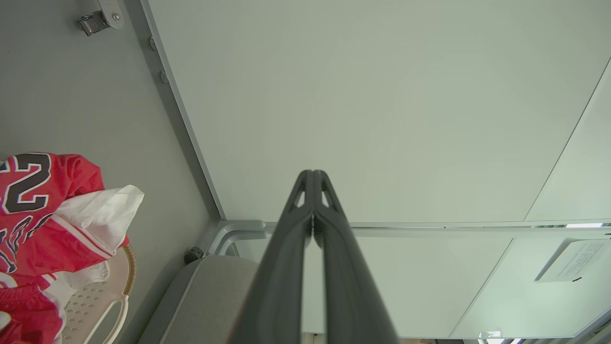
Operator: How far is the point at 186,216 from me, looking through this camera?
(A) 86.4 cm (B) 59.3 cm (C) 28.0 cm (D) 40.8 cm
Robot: (A)
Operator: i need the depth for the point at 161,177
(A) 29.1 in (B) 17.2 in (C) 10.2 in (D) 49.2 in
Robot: (A)
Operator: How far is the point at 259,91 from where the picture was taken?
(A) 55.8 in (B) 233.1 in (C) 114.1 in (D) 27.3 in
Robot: (D)
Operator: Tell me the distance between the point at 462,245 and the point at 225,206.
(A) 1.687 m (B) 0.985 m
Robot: (B)
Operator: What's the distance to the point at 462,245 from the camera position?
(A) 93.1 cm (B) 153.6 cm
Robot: (A)
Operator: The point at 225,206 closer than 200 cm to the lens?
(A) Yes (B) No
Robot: (A)
